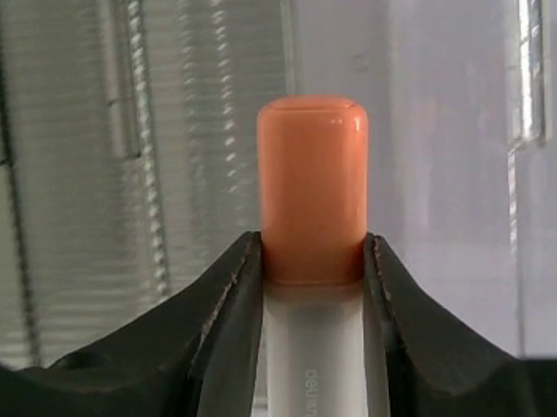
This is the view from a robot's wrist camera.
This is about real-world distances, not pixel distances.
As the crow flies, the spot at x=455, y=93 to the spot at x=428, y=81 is 17mm.
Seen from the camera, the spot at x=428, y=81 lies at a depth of 350mm.
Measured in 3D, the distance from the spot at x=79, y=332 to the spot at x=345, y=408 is 127mm.
